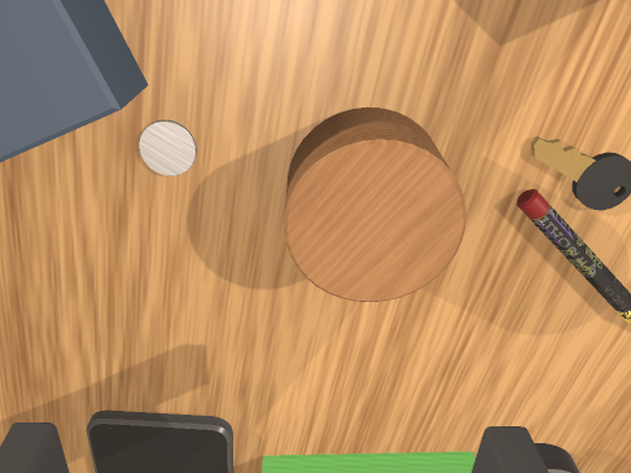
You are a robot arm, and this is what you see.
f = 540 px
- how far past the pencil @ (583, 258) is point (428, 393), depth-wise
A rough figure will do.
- About 41 mm
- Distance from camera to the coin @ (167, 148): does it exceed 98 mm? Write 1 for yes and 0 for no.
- 1
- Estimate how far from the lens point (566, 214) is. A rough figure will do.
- About 203 mm
